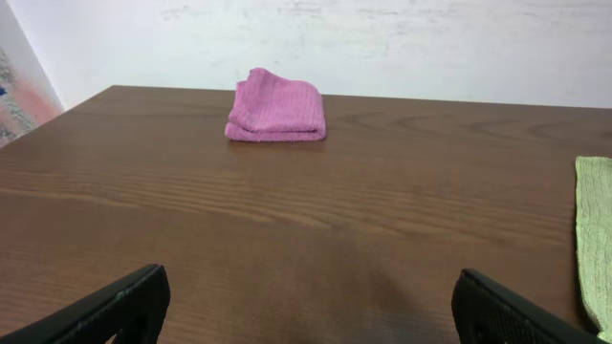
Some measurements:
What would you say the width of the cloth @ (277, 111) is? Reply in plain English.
Probably around 5.3in.

